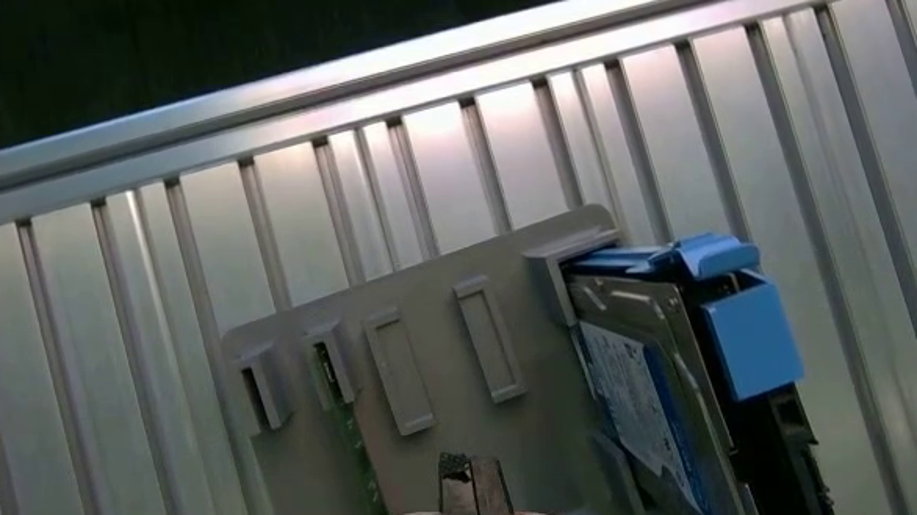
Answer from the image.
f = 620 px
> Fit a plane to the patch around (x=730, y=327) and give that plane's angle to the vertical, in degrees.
85
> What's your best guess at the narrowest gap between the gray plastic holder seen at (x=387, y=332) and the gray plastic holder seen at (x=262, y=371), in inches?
1.7
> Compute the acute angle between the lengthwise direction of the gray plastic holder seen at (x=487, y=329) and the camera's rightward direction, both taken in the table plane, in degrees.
69
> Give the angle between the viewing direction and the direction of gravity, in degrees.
4
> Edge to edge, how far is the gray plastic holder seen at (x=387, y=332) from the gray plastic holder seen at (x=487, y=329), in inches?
1.1
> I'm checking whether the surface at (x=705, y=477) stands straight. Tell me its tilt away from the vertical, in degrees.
0
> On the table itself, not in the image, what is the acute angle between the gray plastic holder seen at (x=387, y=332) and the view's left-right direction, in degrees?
71
